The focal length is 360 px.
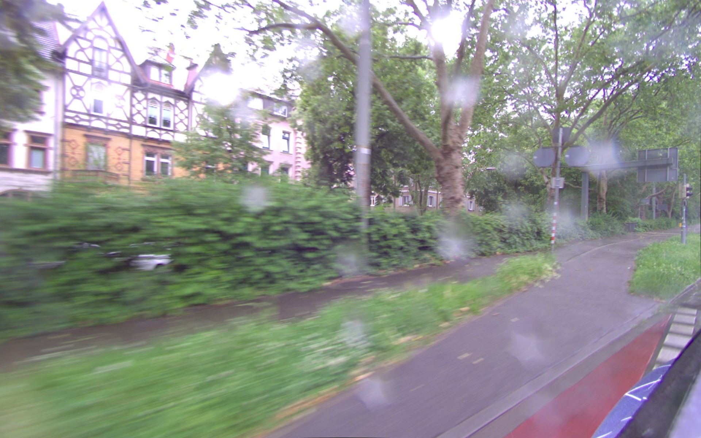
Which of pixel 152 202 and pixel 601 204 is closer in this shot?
pixel 152 202

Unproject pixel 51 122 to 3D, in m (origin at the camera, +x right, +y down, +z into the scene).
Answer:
(-19.02, -5.72, 23.44)

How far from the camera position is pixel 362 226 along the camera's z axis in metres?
8.08

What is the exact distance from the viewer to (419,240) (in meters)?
10.3

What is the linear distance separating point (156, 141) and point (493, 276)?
27.6m

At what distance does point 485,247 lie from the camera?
12007 millimetres

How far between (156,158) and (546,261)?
2790 centimetres

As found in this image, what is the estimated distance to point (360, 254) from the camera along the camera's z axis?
8.08 metres

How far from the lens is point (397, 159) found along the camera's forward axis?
22133mm

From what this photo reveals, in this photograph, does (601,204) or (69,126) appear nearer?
(69,126)

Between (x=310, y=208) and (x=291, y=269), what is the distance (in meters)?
1.23

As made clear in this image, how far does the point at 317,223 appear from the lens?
7190 mm

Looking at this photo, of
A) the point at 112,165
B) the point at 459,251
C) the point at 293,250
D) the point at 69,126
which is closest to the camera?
the point at 293,250

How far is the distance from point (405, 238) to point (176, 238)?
5466 millimetres

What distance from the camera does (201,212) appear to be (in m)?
5.66

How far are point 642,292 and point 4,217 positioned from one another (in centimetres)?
1038

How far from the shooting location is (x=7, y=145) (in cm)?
2211

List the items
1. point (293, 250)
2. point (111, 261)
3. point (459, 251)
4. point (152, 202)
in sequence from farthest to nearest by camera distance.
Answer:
point (459, 251) > point (293, 250) > point (152, 202) > point (111, 261)

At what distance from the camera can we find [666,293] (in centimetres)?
688

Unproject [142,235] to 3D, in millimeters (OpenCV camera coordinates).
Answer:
(-2808, 273, 5016)

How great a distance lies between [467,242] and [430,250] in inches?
71.3

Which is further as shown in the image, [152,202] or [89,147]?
[89,147]

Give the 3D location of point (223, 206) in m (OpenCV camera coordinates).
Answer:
(-2.09, -0.15, 6.21)
